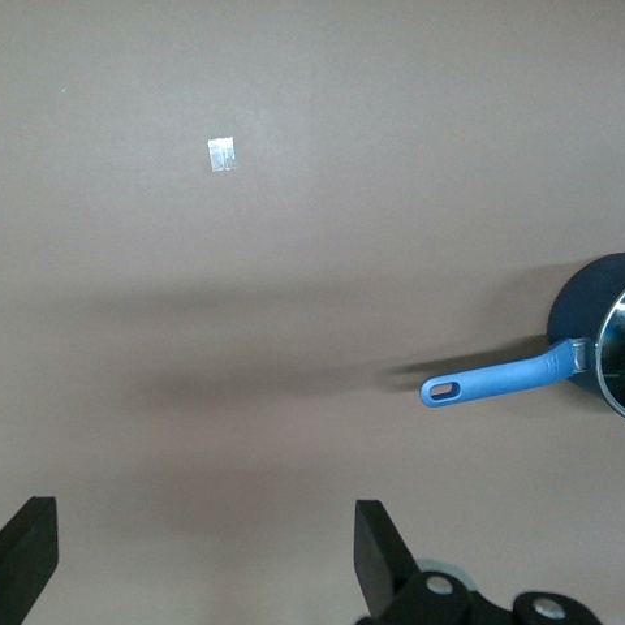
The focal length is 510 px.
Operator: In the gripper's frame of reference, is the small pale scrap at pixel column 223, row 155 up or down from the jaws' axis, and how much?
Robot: up: 19.2 cm
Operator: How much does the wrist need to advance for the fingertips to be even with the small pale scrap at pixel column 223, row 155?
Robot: about 35.1 cm
